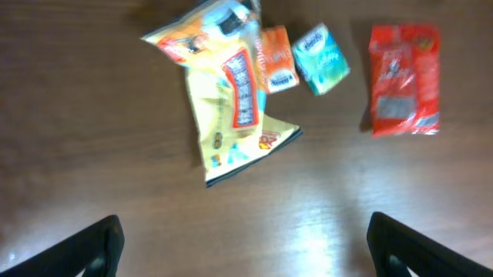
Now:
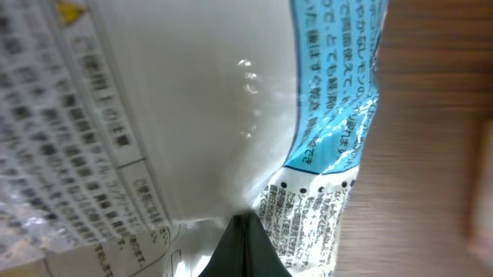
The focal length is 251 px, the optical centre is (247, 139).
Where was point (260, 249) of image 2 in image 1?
on the gripper
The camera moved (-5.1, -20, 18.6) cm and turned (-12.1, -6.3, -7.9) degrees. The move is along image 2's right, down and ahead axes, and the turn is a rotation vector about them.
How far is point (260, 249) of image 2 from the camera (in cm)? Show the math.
Match in image 1: it moves with the camera, so can't triangulate
Depth ~ 6.6 cm
